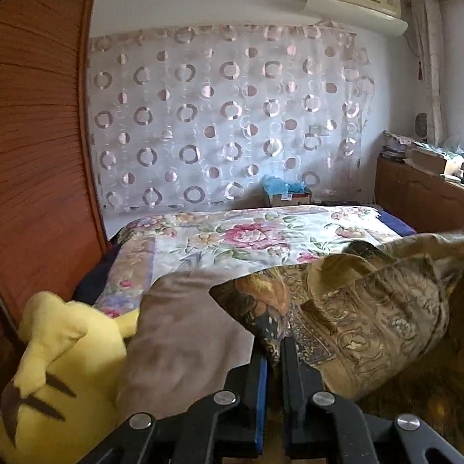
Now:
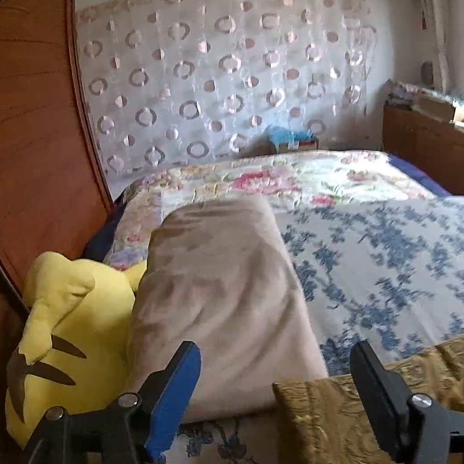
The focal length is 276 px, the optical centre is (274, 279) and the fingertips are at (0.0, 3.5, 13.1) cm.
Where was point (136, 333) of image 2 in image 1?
[125, 390]
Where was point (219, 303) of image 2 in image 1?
[198, 372]
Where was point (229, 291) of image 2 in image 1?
[208, 363]
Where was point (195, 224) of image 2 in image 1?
[181, 294]
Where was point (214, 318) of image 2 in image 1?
[193, 385]
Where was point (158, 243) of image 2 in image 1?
[147, 308]
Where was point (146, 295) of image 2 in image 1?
[134, 359]
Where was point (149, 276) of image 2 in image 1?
[137, 341]
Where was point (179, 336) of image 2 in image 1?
[163, 398]
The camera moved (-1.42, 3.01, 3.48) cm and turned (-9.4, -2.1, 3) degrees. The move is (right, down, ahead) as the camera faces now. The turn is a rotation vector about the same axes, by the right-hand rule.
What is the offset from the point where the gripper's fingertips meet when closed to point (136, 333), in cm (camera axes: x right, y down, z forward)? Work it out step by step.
Match in image 1: (125, 390)
Lens distortion: too large to triangulate
Depth ≈ 19.9 cm
Right of the camera ≈ -11.0 cm
Down from the camera ≈ 4.3 cm
Offset = (right, down, depth) - fingertips = (-11.0, 4.3, 19.9) - (0.0, 3.5, 13.1) = (-11.0, 0.8, 6.8) cm
Between the fingers? no
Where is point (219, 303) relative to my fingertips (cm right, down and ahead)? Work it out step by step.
Match in image 1: (198, 372)
Lens distortion: too large to triangulate
Depth ≈ 20.9 cm
Right of the camera = (x - centre x) * depth / focal length = (219 - 274) * 20.9 / 276 = -4.2 cm
Down from the camera = (y - centre y) * depth / focal length = (303 - 279) * 20.9 / 276 = 1.8 cm
Offset = (right, down, depth) - fingertips = (-4.2, 1.8, 20.9) - (0.0, 3.5, 13.1) = (-4.2, -1.7, 7.8) cm
Between the fingers? no
